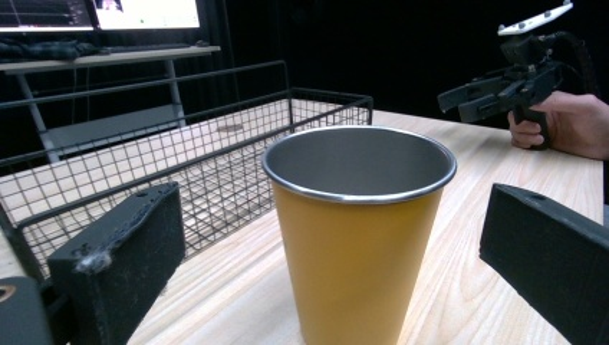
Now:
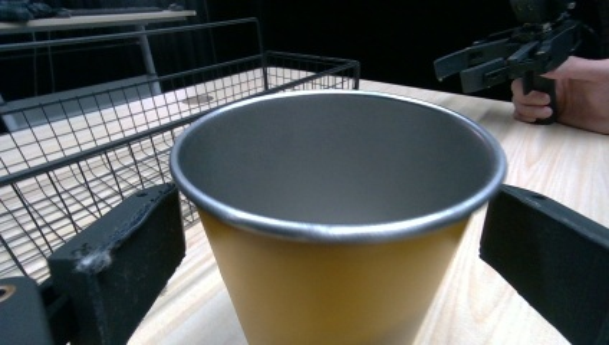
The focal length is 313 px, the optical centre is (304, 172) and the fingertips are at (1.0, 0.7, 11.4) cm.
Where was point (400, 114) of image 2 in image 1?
[398, 142]
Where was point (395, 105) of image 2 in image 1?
[395, 136]
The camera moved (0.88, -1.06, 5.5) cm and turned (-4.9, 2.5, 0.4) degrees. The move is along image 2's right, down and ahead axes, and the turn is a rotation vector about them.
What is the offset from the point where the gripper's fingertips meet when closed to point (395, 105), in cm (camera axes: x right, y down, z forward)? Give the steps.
In image 1: (395, 136)
Lens distortion: small
Without the rotation = (395, 136) rotated by (4.9, -2.5, -0.4) degrees = (381, 109)
Shift in x = 381 - 395 = -14 px
Pixels from centre = 381 - 304 = 77 px
Depth = (focal length * move right - pixels from centre * move ahead) / shift = (313 * 0.88 - 77 * 5.5) / (-14) = (275.44 - 423.5) / (-14) = -148.06 / (-14) = 10.6 cm
Right of the camera = (x - centre x) * depth / focal length = (395 - 304) * 10.6 / 313 = 3.1 cm
Down from the camera = (y - centre y) * depth / focal length = (105 - 172) * 10.6 / 313 = -2.3 cm
Offset = (right, down, depth) - fingertips = (3.1, -2.3, 10.6) - (1.0, 0.7, 11.4) = (2.1, -3.0, -0.8) cm
Between the fingers? no
